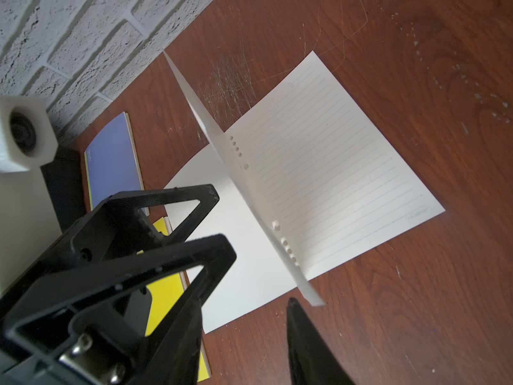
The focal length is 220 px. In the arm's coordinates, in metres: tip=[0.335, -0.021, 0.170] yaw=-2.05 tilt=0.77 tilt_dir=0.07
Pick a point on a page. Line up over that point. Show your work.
Page: pixel (347, 195)
Spot straight below the gripper: (314, 265)
Gap right in the picture ≈ 0.037 m
Gap up in the picture ≈ 0.070 m
Picture right, in the arm's axes = (cos(yaw), sin(yaw)) = (cos(-2.05), sin(-2.05)) = (-0.461, -0.887)
Picture up, in the arm's axes = (-sin(yaw), cos(yaw)) = (0.887, -0.461)
Move = gap right × picture right + gap up × picture up = 0.037 × (-0.461, -0.887) + 0.070 × (0.887, -0.461) = (0.045, -0.065) m
Goal = tip + move = (0.335, -0.021) + (0.045, -0.065) = (0.380, -0.086) m
Length of the move = √(0.045² + (-0.065)²) = 0.079 m
Lined up to begin with (within 0.02 m)? 0.079 ≥ 0.02, so no
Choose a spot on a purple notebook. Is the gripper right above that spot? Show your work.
Purple notebook: pixel (112, 162)
Spot straight below the gripper: (314, 265)
Gap right in the picture ≈ -0.377 m
Gap up in the picture ≈ 0.152 m
Picture right, in the arm's axes = (cos(yaw), sin(yaw)) = (cos(-2.05), sin(-2.05)) = (-0.461, -0.887)
Picture up, in the arm's axes = (-sin(yaw), cos(yaw)) = (0.887, -0.461)
Move = gap right × picture right + gap up × picture up = -0.377 × (-0.461, -0.887) + 0.152 × (0.887, -0.461) = (0.309, 0.264) m
Goal = tip + move = (0.335, -0.021) + (0.309, 0.264) = (0.644, 0.243) m
Length of the move = √(0.309² + 0.264²) = 0.406 m
Lined up (within 0.02 m)? 0.406 ≥ 0.02, so no
